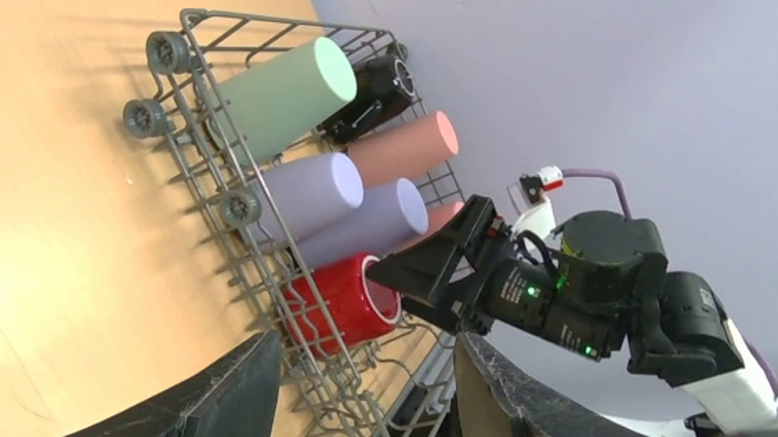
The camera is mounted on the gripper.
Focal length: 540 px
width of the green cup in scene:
7 cm
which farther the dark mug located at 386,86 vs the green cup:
the dark mug
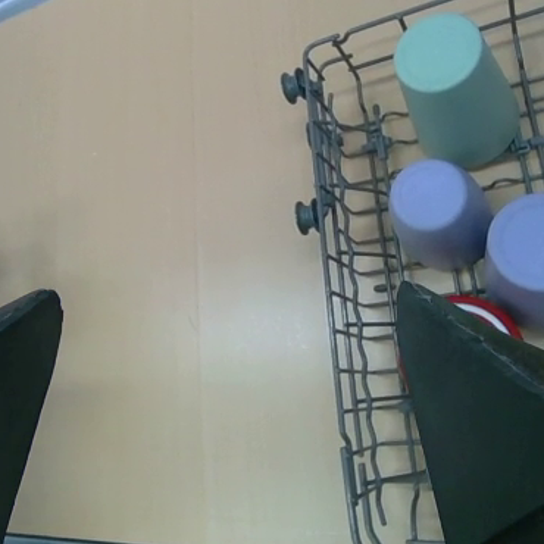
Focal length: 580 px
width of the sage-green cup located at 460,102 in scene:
7 cm
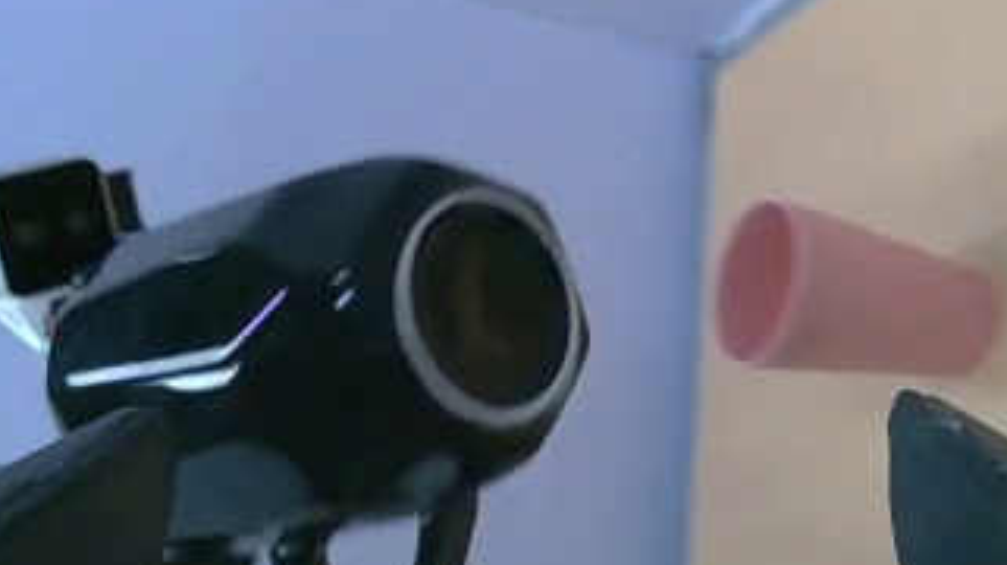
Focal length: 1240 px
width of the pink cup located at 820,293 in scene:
7 cm
